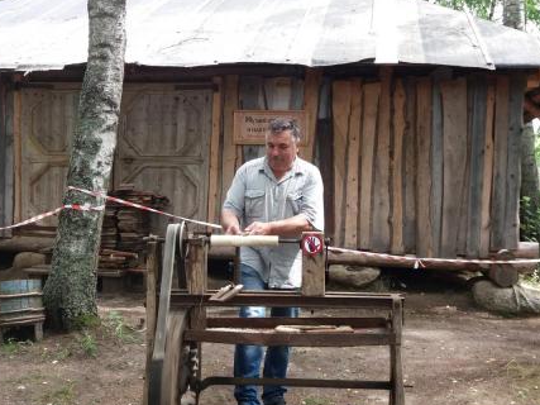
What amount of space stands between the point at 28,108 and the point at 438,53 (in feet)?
17.5

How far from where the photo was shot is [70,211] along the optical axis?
598cm

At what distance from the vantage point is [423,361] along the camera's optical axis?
18.9 ft

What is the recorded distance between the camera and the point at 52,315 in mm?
6030

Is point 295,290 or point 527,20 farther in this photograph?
point 527,20

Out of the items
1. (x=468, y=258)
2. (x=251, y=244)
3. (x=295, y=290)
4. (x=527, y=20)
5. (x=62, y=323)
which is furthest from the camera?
(x=527, y=20)

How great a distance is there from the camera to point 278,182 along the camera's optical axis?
13.2 feet

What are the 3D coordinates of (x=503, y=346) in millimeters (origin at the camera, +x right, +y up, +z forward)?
(2225, -1366, 6429)

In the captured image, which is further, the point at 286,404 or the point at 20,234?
the point at 20,234

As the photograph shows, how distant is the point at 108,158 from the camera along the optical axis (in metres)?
6.19

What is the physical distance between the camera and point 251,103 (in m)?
8.61

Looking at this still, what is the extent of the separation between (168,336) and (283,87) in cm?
591

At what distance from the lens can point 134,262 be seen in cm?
847

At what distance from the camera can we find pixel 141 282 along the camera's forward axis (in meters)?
8.67

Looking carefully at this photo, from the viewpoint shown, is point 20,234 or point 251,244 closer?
point 251,244

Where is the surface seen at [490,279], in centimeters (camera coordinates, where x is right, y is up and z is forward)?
(267, -93, 822)

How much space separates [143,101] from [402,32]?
3.43 metres

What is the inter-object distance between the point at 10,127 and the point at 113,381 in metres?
5.28

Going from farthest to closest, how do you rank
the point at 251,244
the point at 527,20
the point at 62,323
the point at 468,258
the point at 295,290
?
the point at 527,20, the point at 468,258, the point at 62,323, the point at 295,290, the point at 251,244

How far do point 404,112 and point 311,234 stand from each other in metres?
5.45

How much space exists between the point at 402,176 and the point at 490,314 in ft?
6.37

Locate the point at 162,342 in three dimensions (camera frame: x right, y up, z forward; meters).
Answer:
(-0.46, -0.60, 2.87)

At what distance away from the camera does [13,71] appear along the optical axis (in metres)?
8.07
